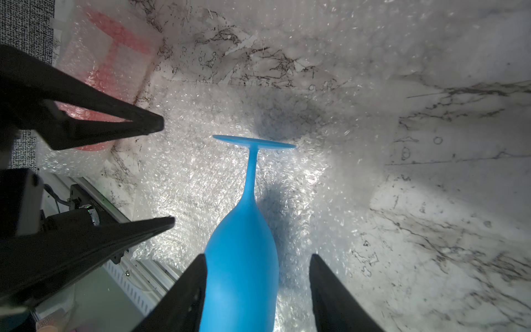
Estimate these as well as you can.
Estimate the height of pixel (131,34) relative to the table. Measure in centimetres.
4.6 centimetres

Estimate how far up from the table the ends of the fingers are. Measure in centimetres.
11.4 centimetres

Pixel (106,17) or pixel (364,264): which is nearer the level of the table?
pixel (364,264)

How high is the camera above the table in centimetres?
19.7 centimetres

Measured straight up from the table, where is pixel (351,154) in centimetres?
0.0 centimetres

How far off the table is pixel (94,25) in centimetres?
7.3 centimetres

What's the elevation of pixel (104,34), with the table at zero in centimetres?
6.6 centimetres

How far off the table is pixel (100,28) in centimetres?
6.9 centimetres

